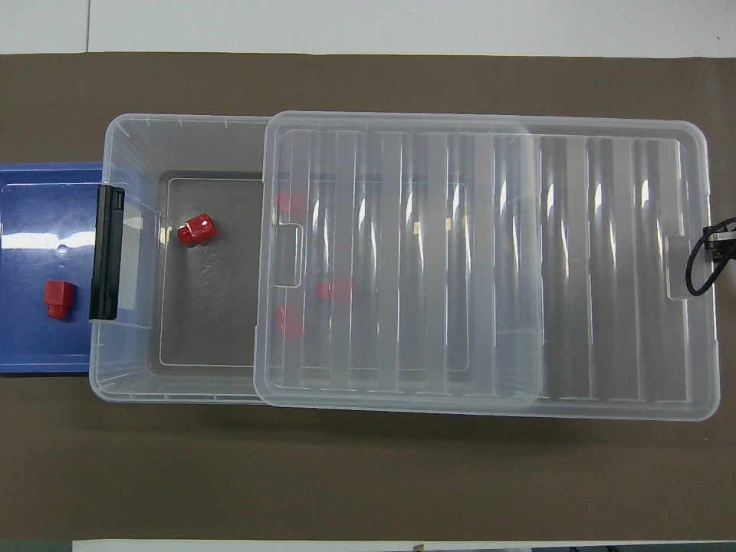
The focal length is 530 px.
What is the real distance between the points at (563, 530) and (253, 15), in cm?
98.2
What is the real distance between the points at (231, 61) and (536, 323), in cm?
63.7
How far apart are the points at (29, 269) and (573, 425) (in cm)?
90.8
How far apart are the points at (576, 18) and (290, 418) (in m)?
0.837
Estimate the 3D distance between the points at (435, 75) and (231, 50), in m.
0.349
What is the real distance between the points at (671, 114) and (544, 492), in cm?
66.0
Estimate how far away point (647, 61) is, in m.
0.892
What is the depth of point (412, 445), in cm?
82.5
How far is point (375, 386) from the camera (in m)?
0.669
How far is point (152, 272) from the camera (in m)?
0.851
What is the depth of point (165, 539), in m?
0.813
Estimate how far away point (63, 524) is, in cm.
80.8
